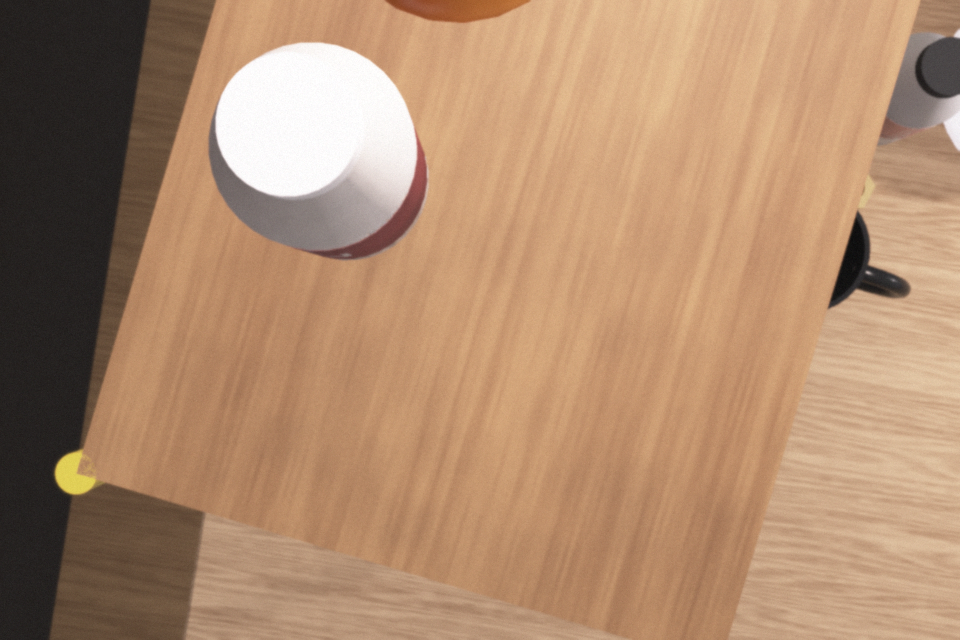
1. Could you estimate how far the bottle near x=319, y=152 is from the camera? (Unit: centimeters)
33.4 cm
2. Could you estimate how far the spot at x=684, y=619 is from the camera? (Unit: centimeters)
48.3 cm
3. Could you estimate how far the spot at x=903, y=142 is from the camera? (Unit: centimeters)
96.8 cm
